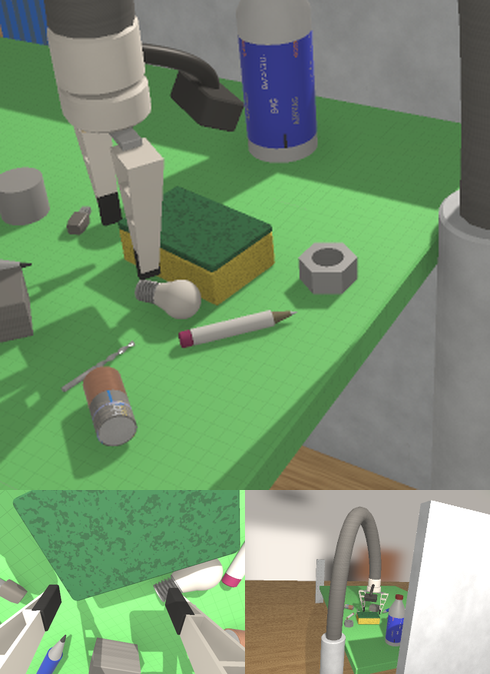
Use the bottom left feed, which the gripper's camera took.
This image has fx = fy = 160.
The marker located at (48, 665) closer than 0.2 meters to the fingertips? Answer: Yes
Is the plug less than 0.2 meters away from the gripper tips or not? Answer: Yes
